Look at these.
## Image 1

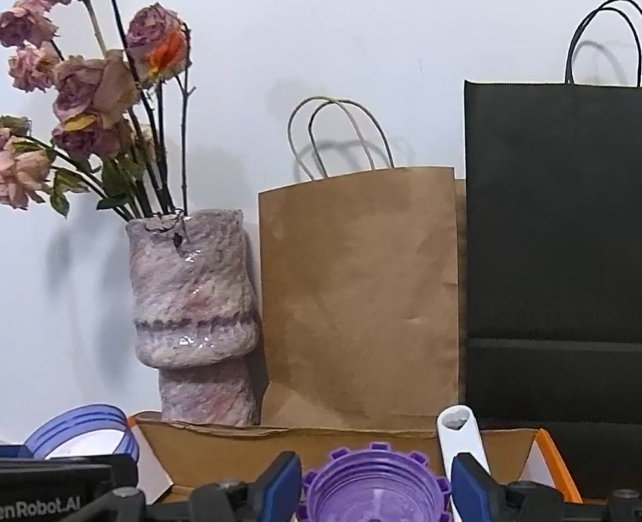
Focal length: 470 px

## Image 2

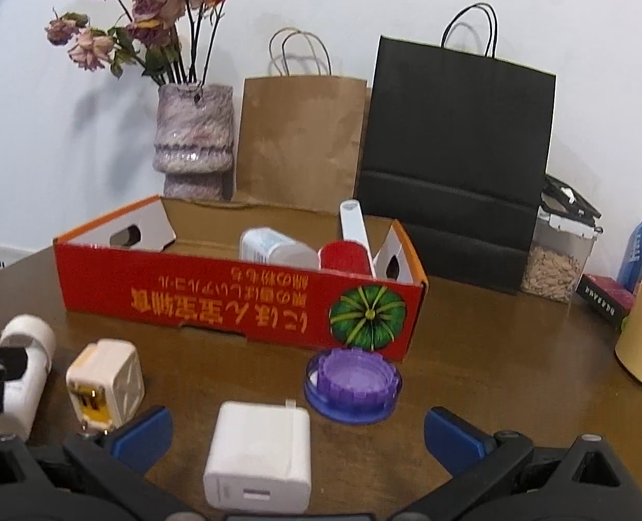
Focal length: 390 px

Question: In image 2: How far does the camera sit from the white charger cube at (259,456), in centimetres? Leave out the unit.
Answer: 16.0

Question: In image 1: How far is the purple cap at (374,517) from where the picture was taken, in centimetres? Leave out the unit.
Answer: 13.2

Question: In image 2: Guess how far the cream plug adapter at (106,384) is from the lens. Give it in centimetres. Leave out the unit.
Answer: 17.6

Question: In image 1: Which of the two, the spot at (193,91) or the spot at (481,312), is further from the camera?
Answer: spot at (193,91)

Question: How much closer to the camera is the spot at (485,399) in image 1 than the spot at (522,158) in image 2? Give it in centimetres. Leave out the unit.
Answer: 13.0

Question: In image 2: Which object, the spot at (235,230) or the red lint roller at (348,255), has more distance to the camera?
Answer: spot at (235,230)

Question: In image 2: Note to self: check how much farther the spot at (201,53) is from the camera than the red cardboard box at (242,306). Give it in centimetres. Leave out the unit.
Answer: 32.3

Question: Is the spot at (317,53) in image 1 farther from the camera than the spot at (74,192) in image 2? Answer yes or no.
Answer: No.

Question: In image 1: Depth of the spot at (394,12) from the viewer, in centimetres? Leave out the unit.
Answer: 45.5

